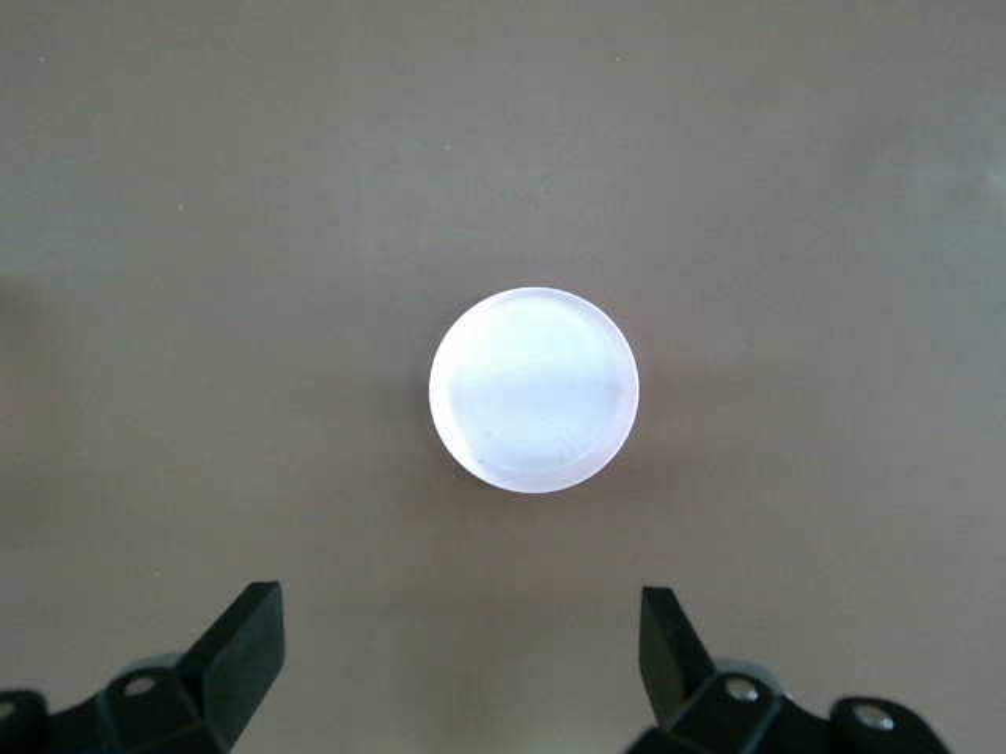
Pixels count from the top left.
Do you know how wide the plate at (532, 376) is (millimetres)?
approximately 185 millimetres
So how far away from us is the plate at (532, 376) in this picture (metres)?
approximately 0.545 metres
